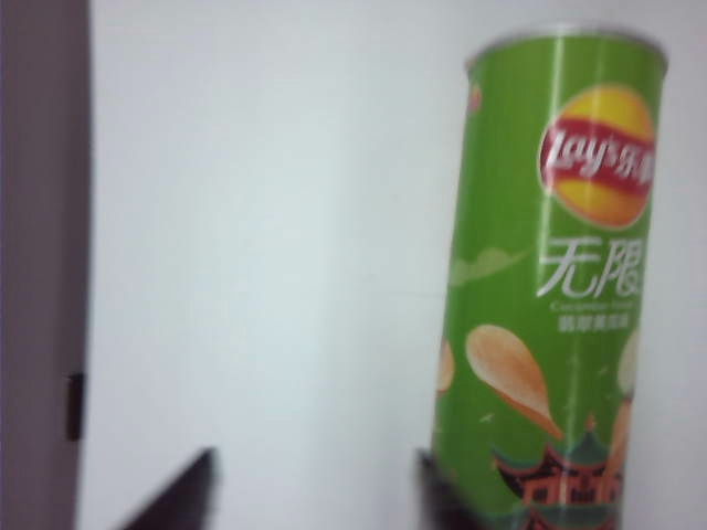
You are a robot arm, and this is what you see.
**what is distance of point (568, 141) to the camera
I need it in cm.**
14 cm

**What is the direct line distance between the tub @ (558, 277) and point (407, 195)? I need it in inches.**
4 in

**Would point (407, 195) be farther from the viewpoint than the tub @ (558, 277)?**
Yes

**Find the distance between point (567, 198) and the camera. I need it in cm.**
14 cm

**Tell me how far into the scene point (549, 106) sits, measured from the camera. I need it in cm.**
14 cm

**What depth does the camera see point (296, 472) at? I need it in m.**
0.24 m

